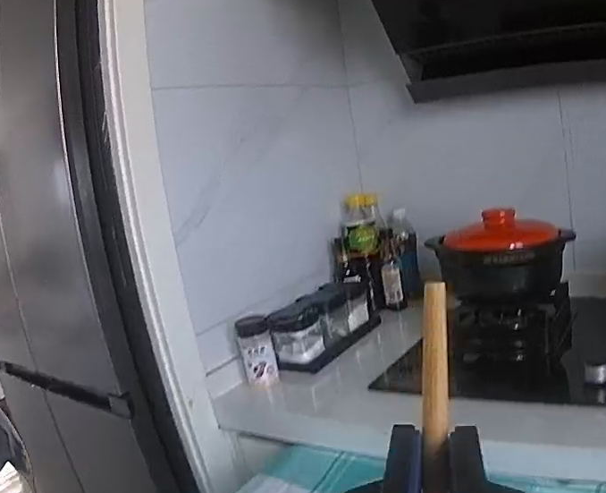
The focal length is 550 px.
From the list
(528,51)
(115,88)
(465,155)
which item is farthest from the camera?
(465,155)

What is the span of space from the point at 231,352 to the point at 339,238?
0.40 metres

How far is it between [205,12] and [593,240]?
86.5 cm

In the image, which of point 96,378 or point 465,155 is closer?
point 96,378

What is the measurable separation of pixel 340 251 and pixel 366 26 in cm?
52.7

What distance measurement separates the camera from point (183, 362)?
0.84m

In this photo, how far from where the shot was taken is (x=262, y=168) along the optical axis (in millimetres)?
1019

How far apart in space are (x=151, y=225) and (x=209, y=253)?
131mm

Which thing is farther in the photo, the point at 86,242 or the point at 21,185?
the point at 21,185

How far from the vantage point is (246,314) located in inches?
38.12

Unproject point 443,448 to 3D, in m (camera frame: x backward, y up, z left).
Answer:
(-0.111, -0.044, -0.030)

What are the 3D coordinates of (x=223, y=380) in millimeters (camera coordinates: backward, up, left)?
(-903, -221, 140)

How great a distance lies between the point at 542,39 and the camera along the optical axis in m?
0.87

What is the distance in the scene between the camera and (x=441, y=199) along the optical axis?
118.2 cm

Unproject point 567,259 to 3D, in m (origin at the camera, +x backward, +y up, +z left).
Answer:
(-1.042, -0.022, -0.541)

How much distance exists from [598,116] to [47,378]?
133.3cm

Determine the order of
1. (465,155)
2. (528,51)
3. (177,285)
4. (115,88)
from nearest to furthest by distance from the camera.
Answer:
(115,88) < (177,285) < (528,51) < (465,155)

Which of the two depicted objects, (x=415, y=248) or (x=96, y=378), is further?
(x=415, y=248)

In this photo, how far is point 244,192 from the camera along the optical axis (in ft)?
3.21

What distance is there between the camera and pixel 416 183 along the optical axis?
1.21 meters

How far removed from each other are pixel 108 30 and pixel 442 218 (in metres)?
0.80

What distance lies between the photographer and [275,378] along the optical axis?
88.9cm

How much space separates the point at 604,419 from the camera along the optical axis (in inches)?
21.96
